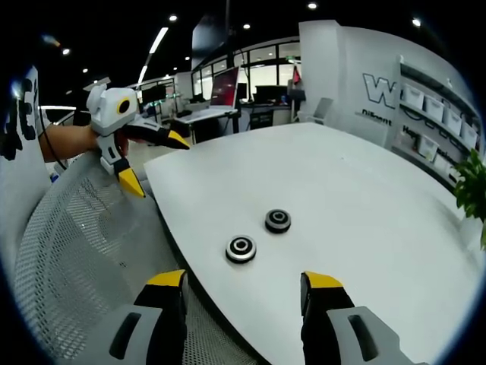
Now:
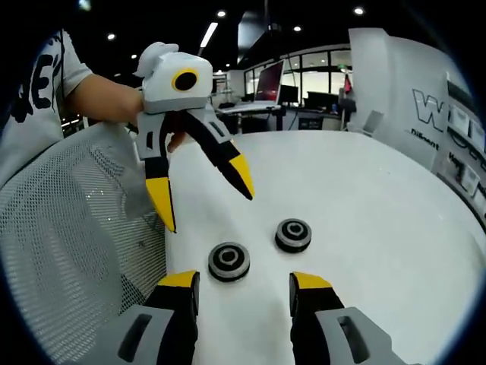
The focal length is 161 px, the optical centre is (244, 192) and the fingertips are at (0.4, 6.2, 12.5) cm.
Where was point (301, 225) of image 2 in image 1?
[283, 213]
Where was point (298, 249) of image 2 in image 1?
[283, 230]
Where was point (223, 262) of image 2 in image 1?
[239, 249]
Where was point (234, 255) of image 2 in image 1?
[244, 244]
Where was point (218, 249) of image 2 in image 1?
[232, 239]
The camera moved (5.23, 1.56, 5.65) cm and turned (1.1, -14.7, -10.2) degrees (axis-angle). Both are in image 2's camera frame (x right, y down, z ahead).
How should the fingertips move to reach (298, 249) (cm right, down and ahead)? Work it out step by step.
In image 1: (283, 230)
Lens distortion: too large to triangulate
Depth by eye ≈ 16.6 cm
Right of the camera ≈ 6.1 cm
Down from the camera ≈ 6.4 cm
From the fingertips = (right, down, depth) − fingertips = (6.1, 6.4, 16.6) − (0.4, 6.2, 12.5) = (5.7, 0.2, 4.1) cm
Between the fingers? no
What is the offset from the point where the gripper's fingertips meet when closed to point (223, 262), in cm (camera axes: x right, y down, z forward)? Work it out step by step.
In image 1: (239, 249)
Lens distortion: small
Corrected for the turn = (239, 249) rotated by (-1.1, 14.7, 10.2) degrees = (270, 255)
Shift in x = 270 − 223 = 47 px
Pixels from centre = 270 − 244 = 26 px
Depth = (focal length × move right − pixels from centre × move ahead) ÷ shift = (161 × 5.23 − 26 × 5.65) ÷ 47 = (842.03 − 146.9) ÷ 47 = 695.13 ÷ 47 = 14.8 cm
Right of the camera ≈ -2.1 cm
Down from the camera ≈ 6.9 cm
From the fingertips = (right, down, depth) − fingertips = (-2.1, 6.9, 14.8) − (0.4, 6.2, 12.5) = (-2.5, 0.7, 2.3) cm
Between the fingers? no
